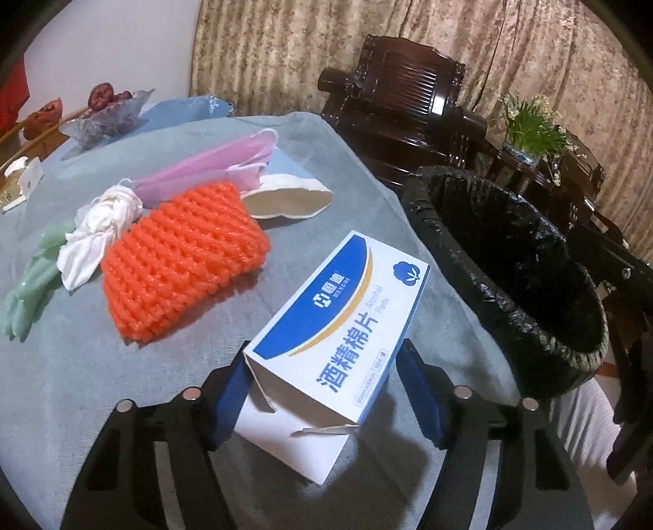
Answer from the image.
Q1. Is it pixel (477, 417) or pixel (392, 288) that's closer to the camera?
A. pixel (392, 288)
B. pixel (477, 417)
A1. B. pixel (477, 417)

Q2. Has pixel (356, 325) got more than 0.16 m of space between it and the camera?
A. Yes
B. No
A2. B. No

Q3. Pixel (266, 451) and pixel (308, 88): which one is nearer to the camera?
A. pixel (266, 451)
B. pixel (308, 88)
A3. A. pixel (266, 451)

